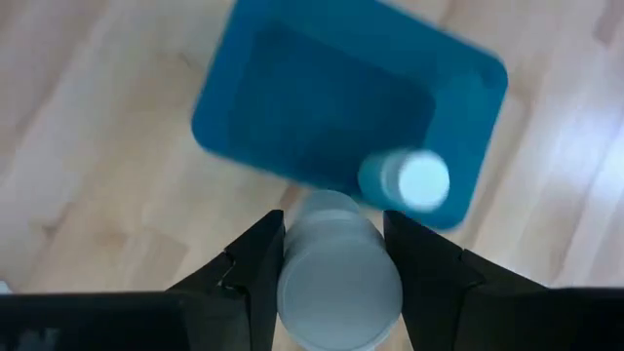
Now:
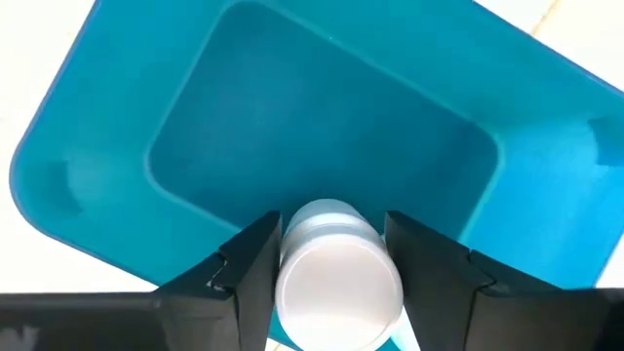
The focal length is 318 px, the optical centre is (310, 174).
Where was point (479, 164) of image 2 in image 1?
[422, 113]
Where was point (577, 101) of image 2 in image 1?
[463, 65]
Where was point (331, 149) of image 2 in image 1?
[332, 114]
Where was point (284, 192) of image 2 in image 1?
[306, 145]
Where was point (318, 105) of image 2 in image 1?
[320, 87]
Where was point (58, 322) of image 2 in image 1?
on the gripper
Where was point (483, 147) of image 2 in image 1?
[423, 102]
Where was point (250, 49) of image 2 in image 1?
[273, 56]
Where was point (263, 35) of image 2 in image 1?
[280, 47]
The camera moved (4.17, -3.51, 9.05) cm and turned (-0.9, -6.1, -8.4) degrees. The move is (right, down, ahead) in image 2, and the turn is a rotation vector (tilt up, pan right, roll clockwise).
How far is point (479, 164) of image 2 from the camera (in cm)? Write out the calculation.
In image 1: (422, 113)
Lens distortion: small
Without the rotation = (422, 113) rotated by (0.9, 6.1, 8.4) degrees = (471, 125)
Shift in y = 125 - 164 = -39 px
Pixels from centre = 125 - 174 = -49 px
Depth = (focal length * move down - pixels from centre * move ahead) / shift = (318 * (-3.51) - (-49) * 9.05) / (-39) = (-1116.18 - (-443.45)) / (-39) = -672.73 / (-39) = 17.2 cm
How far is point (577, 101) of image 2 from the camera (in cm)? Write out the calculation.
In image 1: (463, 65)
Lens distortion: small
Without the rotation = (463, 65) rotated by (0.9, 6.1, 8.4) degrees = (524, 80)
Shift in x = 524 - 577 = -53 px
Pixels from centre = 524 - 310 = 214 px
Depth = (focal length * move right - pixels from centre * move ahead) / shift = (318 * 4.17 - 214 * 9.05) / (-53) = (1326.06 - 1936.7) / (-53) = -610.64 / (-53) = 11.5 cm
